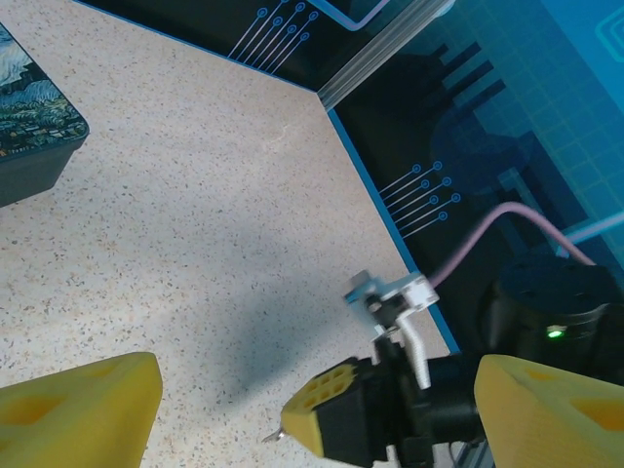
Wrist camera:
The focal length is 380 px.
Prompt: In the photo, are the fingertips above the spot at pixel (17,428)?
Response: yes

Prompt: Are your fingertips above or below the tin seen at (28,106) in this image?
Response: below

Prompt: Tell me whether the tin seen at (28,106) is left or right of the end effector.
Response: left

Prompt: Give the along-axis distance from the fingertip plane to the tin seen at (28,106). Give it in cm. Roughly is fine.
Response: 19

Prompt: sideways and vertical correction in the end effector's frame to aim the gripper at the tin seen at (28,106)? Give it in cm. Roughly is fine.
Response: 20 to the left; 3 up

